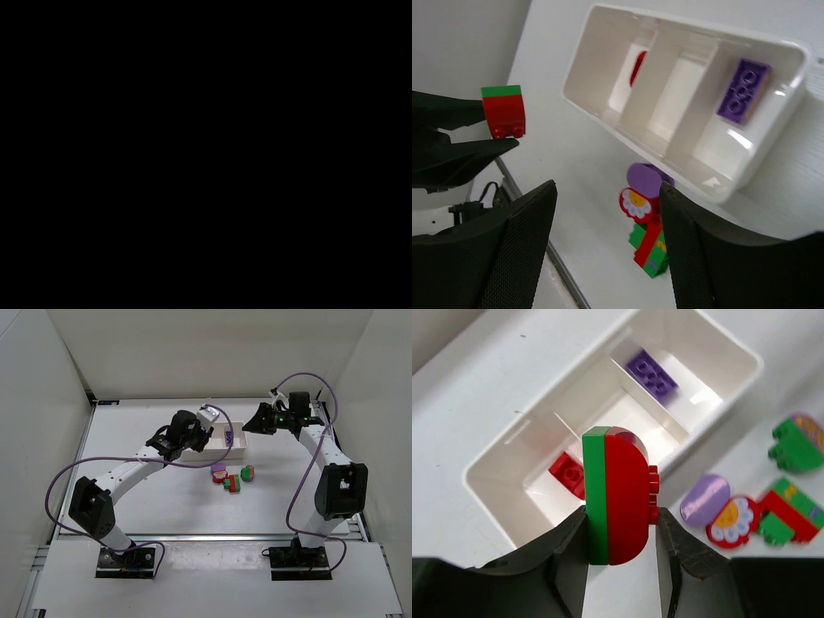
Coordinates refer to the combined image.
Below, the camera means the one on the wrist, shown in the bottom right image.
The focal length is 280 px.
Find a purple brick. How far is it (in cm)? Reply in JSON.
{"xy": [653, 374], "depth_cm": 33.9}
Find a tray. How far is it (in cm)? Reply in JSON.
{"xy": [492, 494], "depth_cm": 30.0}
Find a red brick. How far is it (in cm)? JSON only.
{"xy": [569, 473], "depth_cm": 34.3}
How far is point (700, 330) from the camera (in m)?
0.29
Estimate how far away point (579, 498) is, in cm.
35.6
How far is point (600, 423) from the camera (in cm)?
36.4
